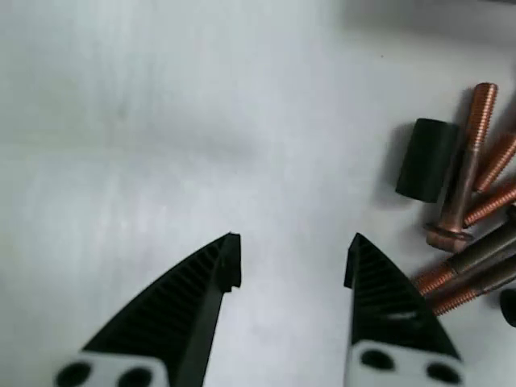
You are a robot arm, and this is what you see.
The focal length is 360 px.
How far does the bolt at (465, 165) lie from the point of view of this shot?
0.164 metres
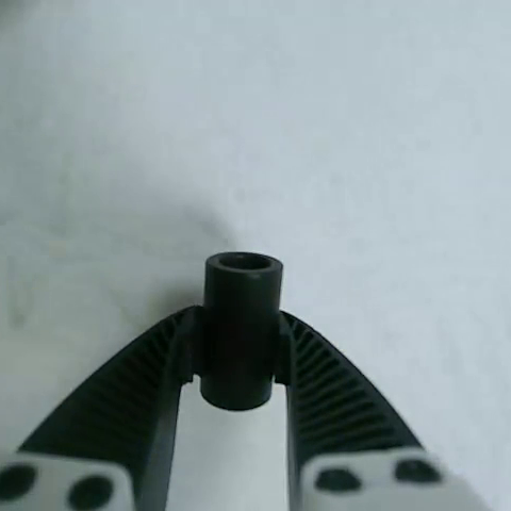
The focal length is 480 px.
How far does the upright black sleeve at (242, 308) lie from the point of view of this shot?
0.119 metres
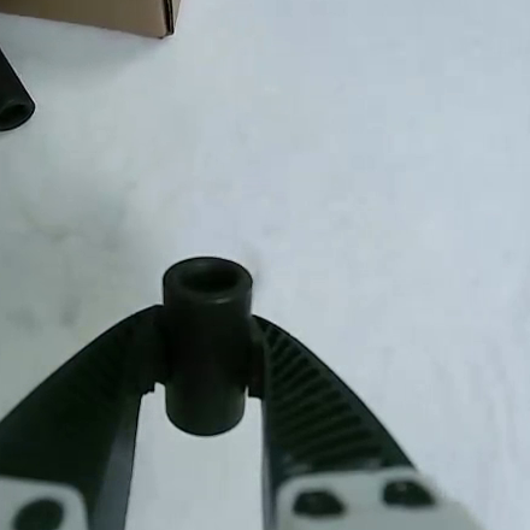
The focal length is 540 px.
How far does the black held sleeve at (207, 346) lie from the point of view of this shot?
0.122 metres
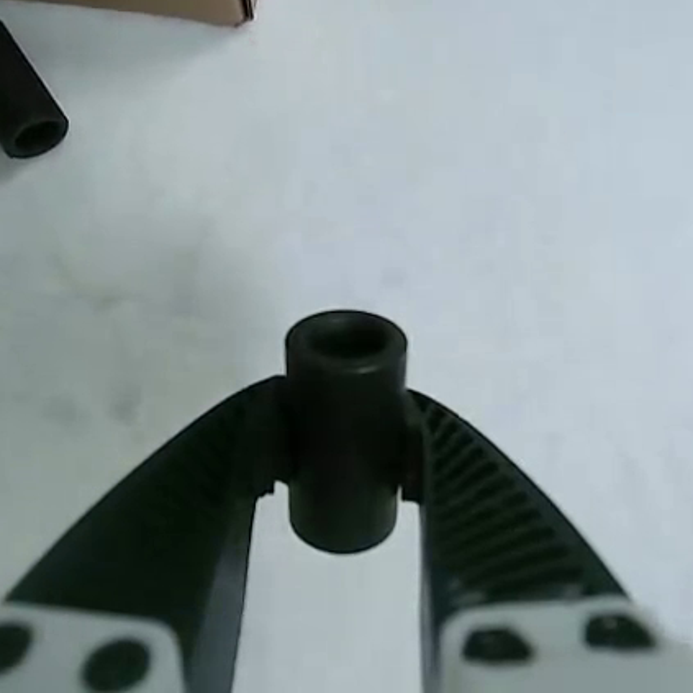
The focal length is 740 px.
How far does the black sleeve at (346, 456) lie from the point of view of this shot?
0.123 metres
